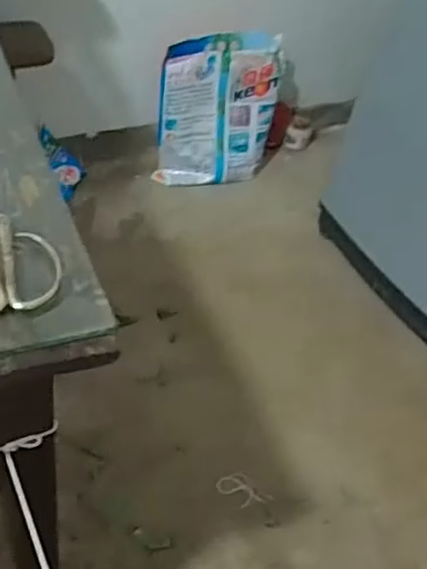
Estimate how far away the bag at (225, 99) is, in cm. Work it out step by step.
Edge pixels: (219, 32), (219, 183)
Actual size ~ 38.3 cm
Size in the image = 183 - 32 = 151 px
Focal length ~ 670 px
Depth = focal length * actual size / size in the image = 670 * 38.3 / 151 = 169.9 cm
